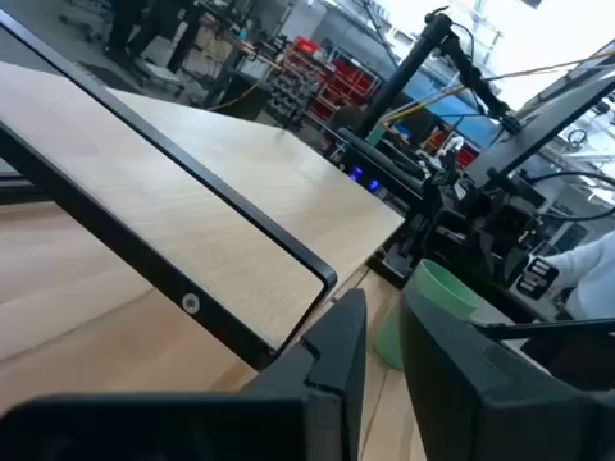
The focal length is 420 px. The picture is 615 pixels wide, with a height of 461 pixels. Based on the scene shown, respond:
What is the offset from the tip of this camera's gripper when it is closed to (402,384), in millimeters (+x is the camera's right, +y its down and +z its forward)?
(73, 130, 286)

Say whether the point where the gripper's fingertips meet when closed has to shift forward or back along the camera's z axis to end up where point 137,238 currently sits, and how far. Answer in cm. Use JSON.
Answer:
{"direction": "forward", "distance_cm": 4.6}

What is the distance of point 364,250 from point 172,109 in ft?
0.615

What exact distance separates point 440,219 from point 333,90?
396.9 cm

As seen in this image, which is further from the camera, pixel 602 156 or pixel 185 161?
pixel 602 156

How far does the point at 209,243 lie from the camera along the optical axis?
0.573 feet

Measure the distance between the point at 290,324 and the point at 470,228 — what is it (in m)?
0.650

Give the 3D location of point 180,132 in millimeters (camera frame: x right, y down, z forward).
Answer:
(-89, -69, 301)

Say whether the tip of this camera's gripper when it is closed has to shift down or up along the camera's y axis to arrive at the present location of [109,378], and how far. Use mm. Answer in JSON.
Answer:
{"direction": "down", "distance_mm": 63}

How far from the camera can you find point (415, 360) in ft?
0.280

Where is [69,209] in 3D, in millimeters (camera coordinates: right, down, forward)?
(-87, -8, 161)

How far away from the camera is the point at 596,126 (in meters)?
4.154

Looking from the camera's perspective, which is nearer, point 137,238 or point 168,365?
point 137,238

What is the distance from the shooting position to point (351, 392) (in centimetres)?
6.3

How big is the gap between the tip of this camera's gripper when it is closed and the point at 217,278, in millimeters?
74

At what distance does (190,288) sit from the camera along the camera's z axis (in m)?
0.150

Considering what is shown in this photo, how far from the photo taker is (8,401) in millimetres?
206

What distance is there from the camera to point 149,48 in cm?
421.4

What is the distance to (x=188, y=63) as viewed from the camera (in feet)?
14.362

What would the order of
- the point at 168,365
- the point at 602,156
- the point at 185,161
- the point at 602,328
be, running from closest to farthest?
the point at 185,161
the point at 168,365
the point at 602,328
the point at 602,156

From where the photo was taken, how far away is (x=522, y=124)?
1.194 m

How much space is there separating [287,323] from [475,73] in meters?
1.232

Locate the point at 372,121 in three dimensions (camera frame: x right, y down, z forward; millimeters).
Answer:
(187, -313, 1178)

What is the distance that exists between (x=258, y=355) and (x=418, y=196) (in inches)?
38.16

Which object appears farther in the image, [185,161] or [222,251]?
[222,251]

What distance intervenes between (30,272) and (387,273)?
586 millimetres

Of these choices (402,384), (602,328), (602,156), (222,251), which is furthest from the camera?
(602,156)
